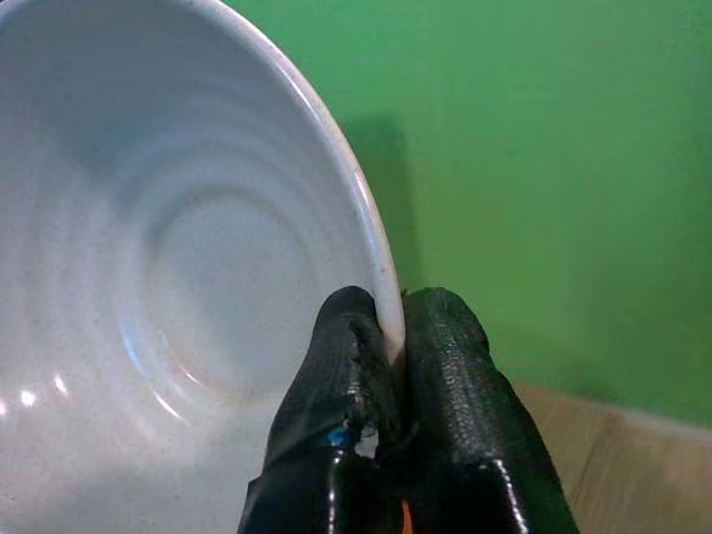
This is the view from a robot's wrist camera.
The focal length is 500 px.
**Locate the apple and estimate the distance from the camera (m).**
I can't see the apple here.

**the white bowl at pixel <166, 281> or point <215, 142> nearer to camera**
Going with point <215, 142>.

